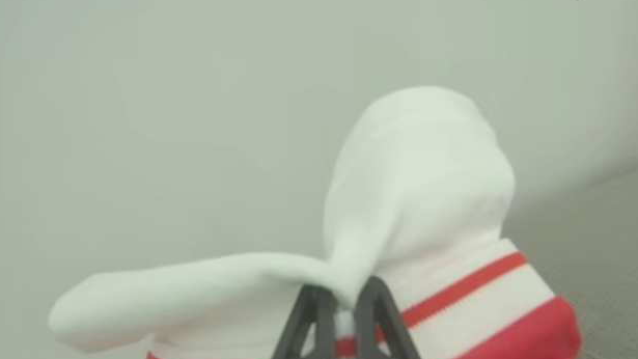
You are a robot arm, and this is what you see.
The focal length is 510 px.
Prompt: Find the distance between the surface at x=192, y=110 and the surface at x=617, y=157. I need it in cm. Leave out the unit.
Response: 88.8

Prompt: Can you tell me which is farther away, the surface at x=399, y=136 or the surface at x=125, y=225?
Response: surface at x=125, y=225

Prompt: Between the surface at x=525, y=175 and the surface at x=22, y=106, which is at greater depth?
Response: surface at x=525, y=175

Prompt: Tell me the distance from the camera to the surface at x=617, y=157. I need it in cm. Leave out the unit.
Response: 98.1

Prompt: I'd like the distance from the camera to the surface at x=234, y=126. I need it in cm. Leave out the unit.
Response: 45.6

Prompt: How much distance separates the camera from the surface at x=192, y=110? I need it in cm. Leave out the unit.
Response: 42.7

